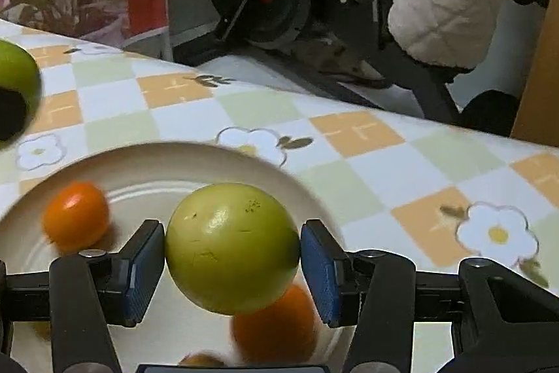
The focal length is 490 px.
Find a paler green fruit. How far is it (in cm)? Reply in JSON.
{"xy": [231, 243], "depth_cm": 13.3}
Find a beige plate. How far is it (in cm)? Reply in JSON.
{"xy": [144, 181], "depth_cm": 30.2}
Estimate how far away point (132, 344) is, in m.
0.219
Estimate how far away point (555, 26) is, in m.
0.411
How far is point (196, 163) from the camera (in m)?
0.304
